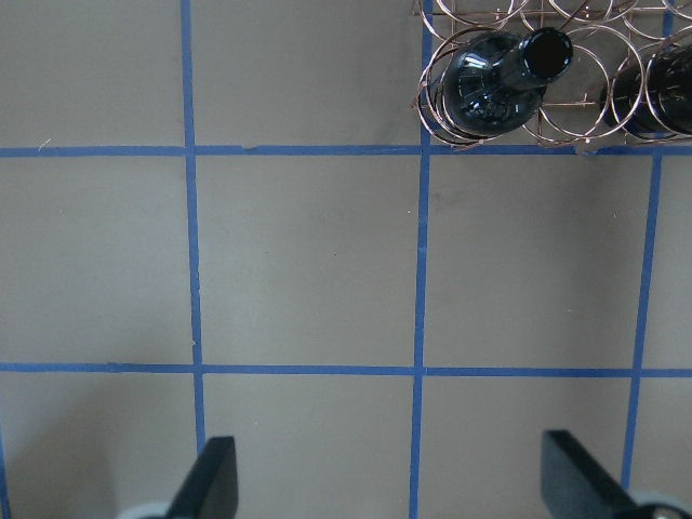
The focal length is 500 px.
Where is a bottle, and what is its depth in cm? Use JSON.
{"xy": [495, 78], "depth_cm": 31.4}
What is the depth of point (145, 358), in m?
0.557
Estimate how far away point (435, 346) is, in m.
0.548
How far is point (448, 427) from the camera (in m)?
0.562
